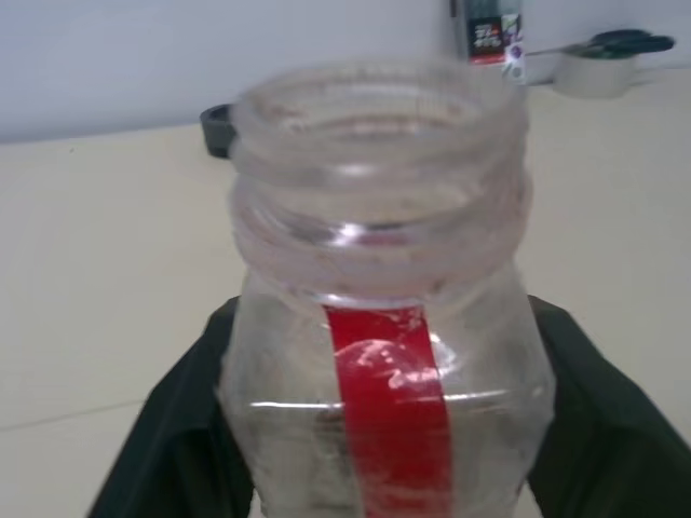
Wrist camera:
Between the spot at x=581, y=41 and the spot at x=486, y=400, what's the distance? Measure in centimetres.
About 67.9 centimetres apart.

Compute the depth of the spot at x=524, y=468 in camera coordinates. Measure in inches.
2.7 inches or so.

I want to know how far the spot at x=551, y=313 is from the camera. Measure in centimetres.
7.8 centimetres, roughly.

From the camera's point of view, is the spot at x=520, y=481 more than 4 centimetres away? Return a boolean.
True

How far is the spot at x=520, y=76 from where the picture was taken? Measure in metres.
Looks like 0.493 metres.

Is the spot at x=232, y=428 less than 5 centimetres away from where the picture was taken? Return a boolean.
False

